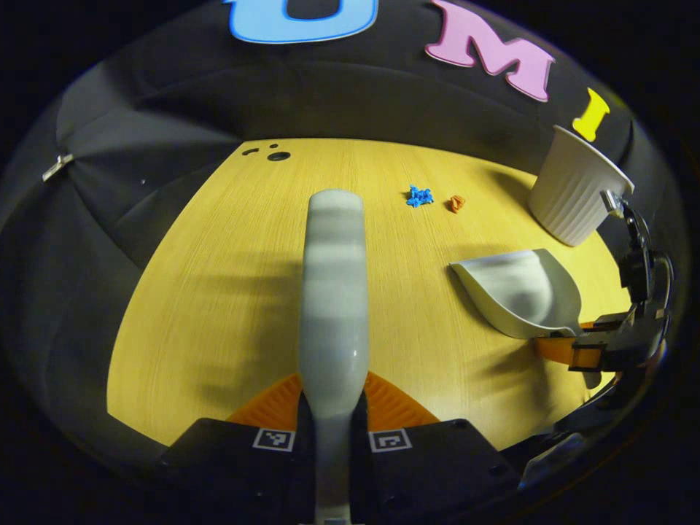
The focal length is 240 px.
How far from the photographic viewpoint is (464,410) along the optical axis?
177mm

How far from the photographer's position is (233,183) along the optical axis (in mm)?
403

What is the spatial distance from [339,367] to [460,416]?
19.1cm

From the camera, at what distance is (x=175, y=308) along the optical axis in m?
0.227

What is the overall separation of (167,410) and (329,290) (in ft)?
0.830

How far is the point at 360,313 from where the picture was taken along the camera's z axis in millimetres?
113

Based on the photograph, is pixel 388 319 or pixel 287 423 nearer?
pixel 287 423

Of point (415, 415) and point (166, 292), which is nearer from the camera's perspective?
point (415, 415)

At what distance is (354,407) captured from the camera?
0.092m

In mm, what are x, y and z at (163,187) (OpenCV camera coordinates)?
(-497, -239, 451)

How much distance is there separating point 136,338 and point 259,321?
0.183 m

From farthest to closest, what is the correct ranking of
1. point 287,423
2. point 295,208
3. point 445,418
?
point 295,208
point 445,418
point 287,423

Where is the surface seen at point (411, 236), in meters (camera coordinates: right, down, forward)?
(0.090, -0.043, 0.330)

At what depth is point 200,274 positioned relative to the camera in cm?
26.3

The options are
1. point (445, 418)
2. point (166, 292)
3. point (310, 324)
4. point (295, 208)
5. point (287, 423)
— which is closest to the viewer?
point (287, 423)

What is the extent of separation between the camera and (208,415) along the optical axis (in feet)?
0.504

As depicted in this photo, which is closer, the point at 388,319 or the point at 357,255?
the point at 357,255

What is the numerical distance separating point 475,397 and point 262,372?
0.753 feet

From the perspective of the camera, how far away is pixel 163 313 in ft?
0.721

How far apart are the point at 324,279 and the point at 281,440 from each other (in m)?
0.087

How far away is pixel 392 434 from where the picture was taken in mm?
64

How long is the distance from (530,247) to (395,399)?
0.414 m

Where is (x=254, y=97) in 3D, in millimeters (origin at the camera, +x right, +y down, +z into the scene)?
(-207, -436, 373)
